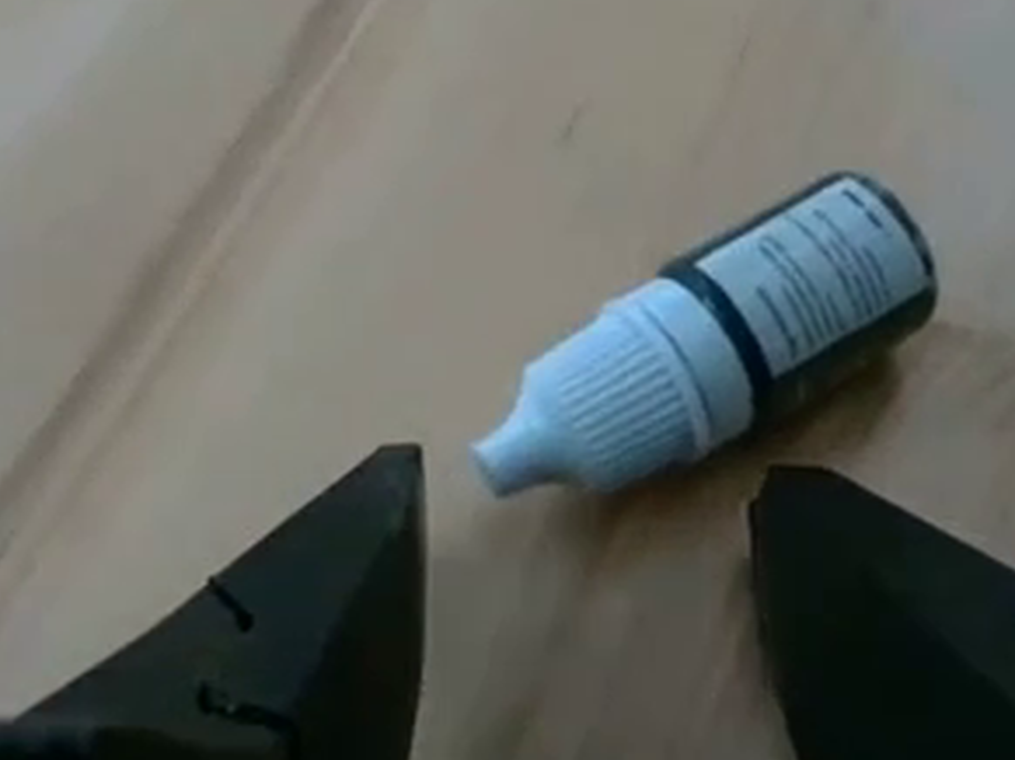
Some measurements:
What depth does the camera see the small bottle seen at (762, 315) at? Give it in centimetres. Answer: 10.6 cm
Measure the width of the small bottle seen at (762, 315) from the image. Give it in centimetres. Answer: 1.6 cm
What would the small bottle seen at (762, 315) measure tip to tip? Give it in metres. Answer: 0.049 m
